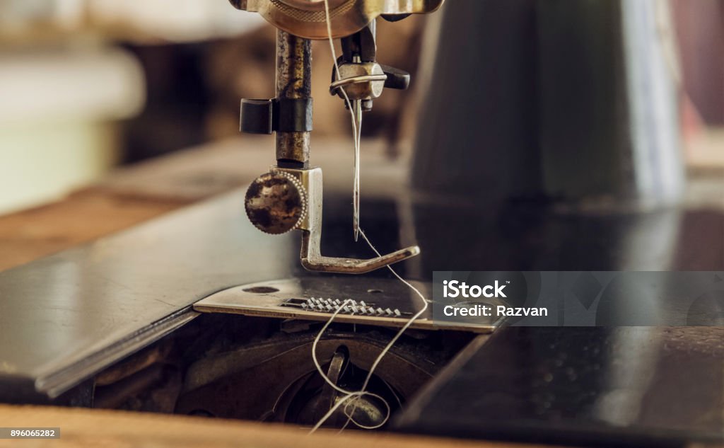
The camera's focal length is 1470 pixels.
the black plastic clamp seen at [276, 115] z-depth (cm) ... 27.4
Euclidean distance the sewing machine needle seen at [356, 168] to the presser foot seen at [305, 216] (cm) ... 1.3
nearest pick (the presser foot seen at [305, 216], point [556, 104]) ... presser foot seen at [305, 216]
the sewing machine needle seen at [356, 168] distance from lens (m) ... 0.274
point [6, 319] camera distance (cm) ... 27.4
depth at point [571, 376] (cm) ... 24.7
